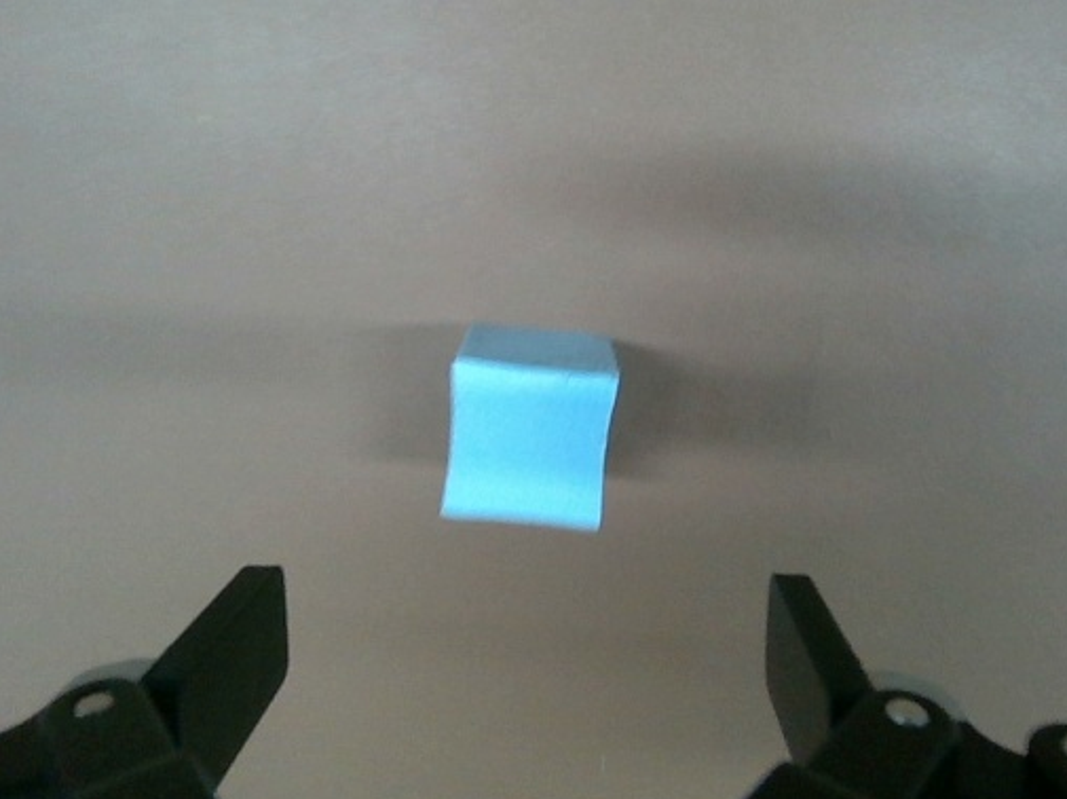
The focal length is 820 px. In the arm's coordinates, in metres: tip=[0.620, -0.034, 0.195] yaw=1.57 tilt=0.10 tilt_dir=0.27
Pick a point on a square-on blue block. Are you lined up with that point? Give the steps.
Square-on blue block: pixel (533, 392)
Where the gripper would land: (540, 419)
Gap right in the image ≈ -0.002 m
Gap up in the image ≈ 0.011 m
Image right, in the arm's axes = (cos(yaw), sin(yaw)) = (cos(1.57), sin(1.57)) = (0.001, 1.000)
Image up, in the arm's axes = (-sin(yaw), cos(yaw)) = (-1.000, 0.001)
Move = gap right · image right + gap up · image up = -0.002 · (0.001, 1.000) + 0.011 · (-1.000, 0.001) = (-0.011, -0.002) m
Goal = tip + move = (0.620, -0.034) + (-0.011, -0.002) = (0.609, -0.036) m
Distance to move = √((-0.011)² + (-0.002)²) = 0.011 m
Lined up (within 0.02 m)? 0.011 < 0.02, so yes
